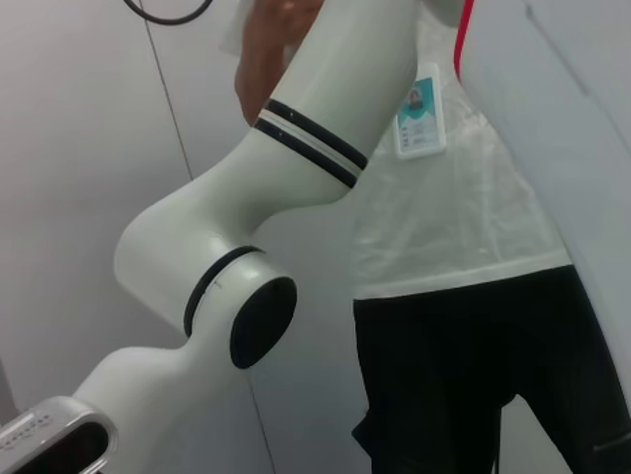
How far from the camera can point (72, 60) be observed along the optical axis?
55.11 inches

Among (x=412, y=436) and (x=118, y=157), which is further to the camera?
(x=118, y=157)

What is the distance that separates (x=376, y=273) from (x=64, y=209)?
22.46 inches

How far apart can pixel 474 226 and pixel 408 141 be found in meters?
0.136

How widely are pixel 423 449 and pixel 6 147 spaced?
80.4 cm

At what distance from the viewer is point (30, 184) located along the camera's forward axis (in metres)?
1.351

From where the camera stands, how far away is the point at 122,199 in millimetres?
1428

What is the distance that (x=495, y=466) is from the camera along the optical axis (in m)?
1.180

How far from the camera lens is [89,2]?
141.9 cm

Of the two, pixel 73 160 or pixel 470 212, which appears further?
pixel 73 160

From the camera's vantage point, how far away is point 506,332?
1.078 meters

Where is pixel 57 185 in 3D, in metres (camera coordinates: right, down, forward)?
(-0.425, -0.084, 1.373)

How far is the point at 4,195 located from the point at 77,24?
315 millimetres

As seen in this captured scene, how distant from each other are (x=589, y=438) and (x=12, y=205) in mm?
935

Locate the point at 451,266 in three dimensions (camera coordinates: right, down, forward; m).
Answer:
(0.176, 0.038, 1.059)

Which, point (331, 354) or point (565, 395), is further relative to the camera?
point (331, 354)

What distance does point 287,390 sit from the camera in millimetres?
1561

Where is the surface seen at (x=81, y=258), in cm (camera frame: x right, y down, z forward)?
(-39.0, 3.6, 138.4)

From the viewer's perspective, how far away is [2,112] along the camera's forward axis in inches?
52.61

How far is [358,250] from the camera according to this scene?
3.711ft

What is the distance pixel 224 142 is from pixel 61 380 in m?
0.510
